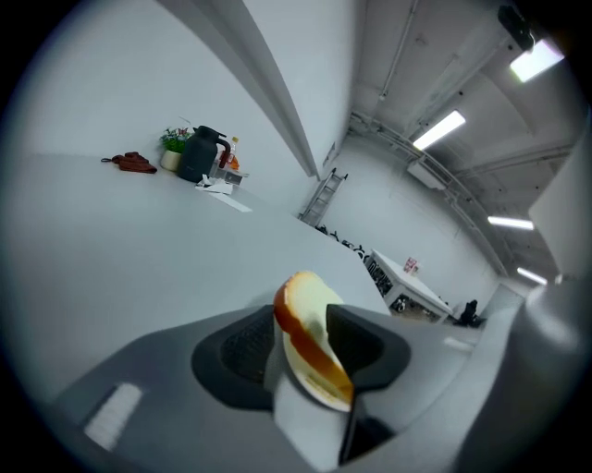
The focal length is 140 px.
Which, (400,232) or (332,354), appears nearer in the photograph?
(332,354)

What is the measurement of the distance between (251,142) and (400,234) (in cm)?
355.9

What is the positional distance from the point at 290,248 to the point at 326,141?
7.221 ft

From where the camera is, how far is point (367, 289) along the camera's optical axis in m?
0.34

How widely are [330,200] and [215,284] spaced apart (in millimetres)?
3184

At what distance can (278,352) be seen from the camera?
11.0 cm

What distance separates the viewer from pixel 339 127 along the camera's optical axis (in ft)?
6.83

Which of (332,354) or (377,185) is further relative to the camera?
(377,185)

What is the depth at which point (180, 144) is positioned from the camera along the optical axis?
0.41 meters

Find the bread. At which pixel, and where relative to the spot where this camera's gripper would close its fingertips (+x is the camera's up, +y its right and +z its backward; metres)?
(309, 334), offset (-0.014, 0.000, 0.026)

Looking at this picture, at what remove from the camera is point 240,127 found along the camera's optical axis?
2.324 feet

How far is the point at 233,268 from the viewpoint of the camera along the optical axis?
18.6 centimetres

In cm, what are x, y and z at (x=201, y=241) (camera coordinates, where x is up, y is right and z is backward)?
(-0.8, -15.4, -19.7)

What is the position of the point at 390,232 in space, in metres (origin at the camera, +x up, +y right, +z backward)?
(0.103, 2.228, -2.973)

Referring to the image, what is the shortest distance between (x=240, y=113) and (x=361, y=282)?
104.9 cm

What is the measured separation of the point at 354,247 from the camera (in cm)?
317.7

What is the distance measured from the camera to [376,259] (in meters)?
1.14

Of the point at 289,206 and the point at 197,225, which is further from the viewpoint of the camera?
the point at 289,206
